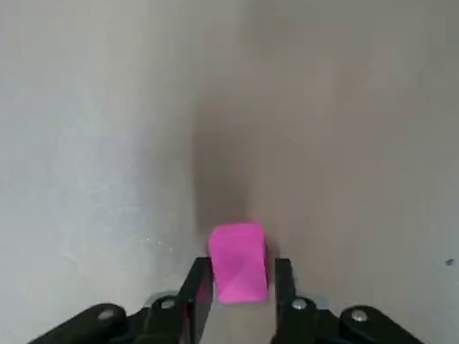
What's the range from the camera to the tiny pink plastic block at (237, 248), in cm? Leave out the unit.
14.8
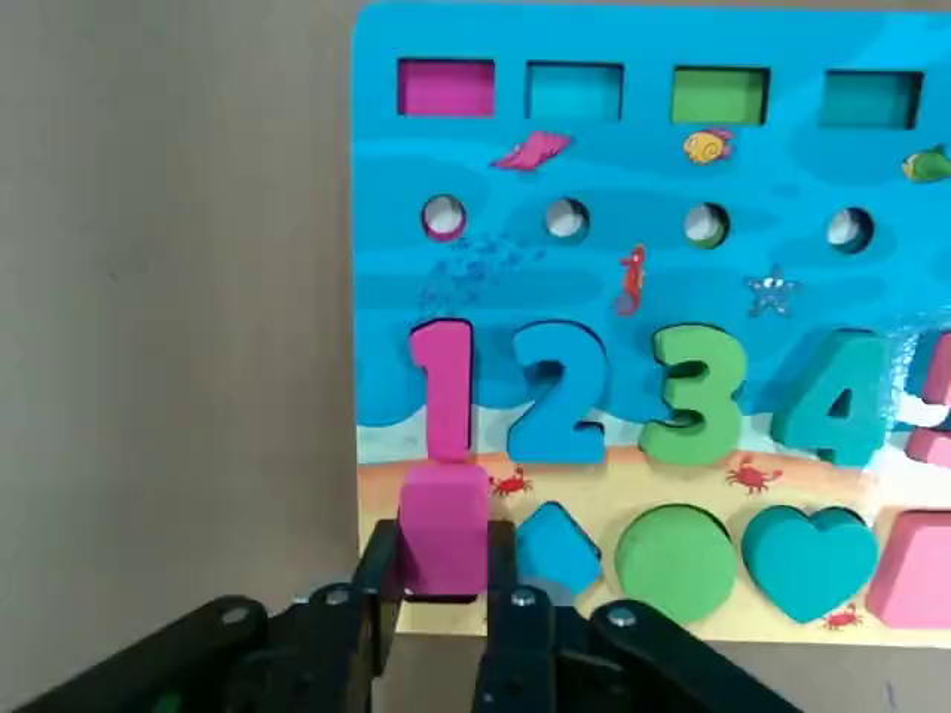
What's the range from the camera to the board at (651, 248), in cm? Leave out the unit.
15.4
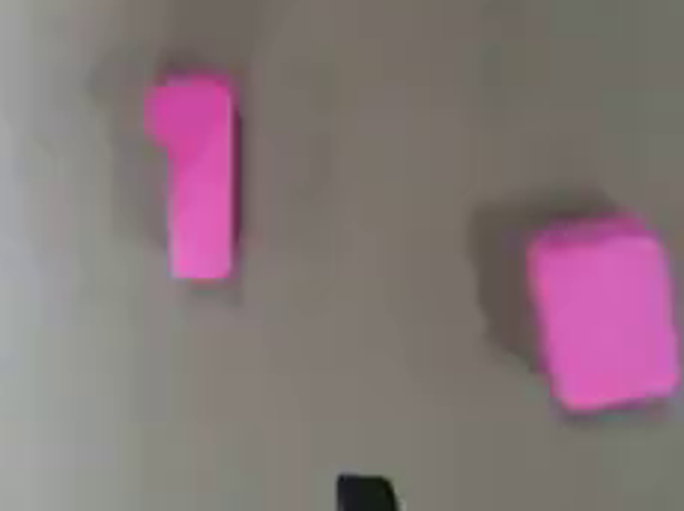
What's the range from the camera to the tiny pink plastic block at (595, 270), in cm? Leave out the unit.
21.3
